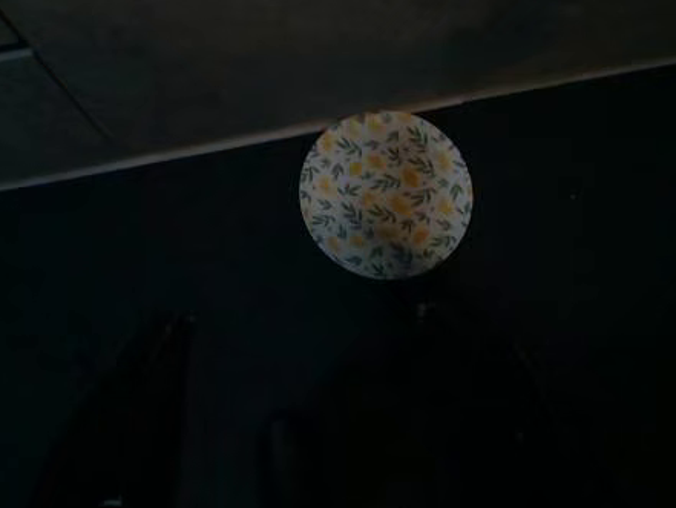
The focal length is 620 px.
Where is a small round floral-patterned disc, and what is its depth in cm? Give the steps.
Position in the image: (388, 197)
Opposite edges: (299, 196), (472, 196)
Size in pixels = 472 - 299 = 173 px
Real size ~ 19.1 cm
Distance = focal length * real size / size in pixels = 620 * 19.1 / 173 = 68.5 cm
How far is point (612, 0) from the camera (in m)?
0.469
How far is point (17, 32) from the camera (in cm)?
35.1
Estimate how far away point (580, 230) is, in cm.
68.2
